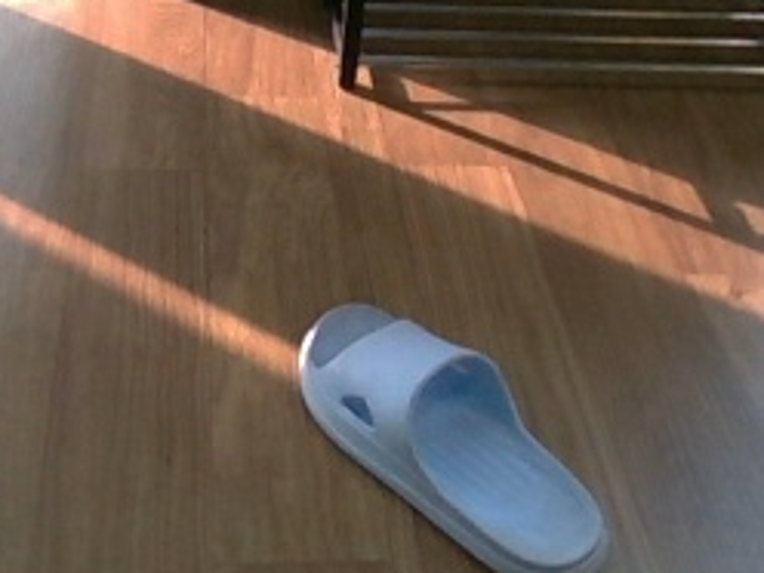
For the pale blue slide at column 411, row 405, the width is 94 millimeters.
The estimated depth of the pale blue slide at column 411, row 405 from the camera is 723 millimeters.
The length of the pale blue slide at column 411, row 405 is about 218 millimeters.
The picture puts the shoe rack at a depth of 1255 millimeters.
